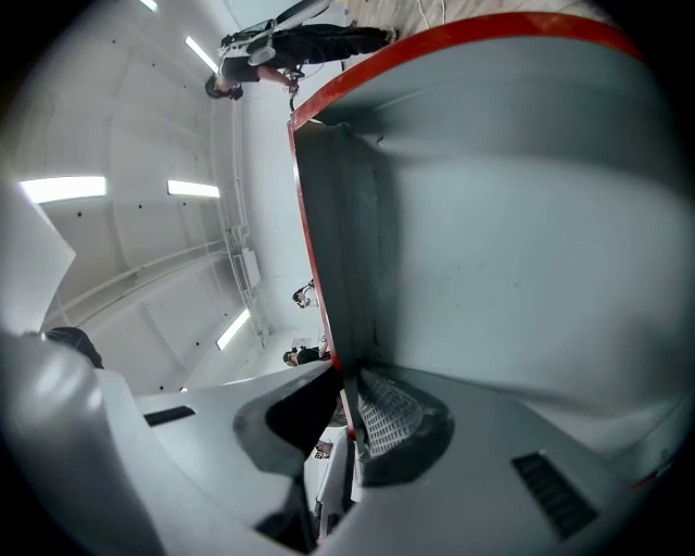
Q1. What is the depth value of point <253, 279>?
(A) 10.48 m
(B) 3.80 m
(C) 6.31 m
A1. (B) 3.80 m

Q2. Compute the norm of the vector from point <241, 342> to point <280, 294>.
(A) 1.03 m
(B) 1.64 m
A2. (B) 1.64 m

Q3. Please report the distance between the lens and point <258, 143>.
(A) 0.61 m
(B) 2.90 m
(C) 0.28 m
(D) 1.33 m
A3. (B) 2.90 m

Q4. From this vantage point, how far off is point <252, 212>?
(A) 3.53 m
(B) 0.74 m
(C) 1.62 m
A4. (A) 3.53 m

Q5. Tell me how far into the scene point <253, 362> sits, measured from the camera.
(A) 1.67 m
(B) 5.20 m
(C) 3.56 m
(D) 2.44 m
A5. (C) 3.56 m

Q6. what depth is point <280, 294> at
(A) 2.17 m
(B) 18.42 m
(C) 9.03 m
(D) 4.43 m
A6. (D) 4.43 m

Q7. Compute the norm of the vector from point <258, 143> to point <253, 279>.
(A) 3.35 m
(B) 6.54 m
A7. (A) 3.35 m

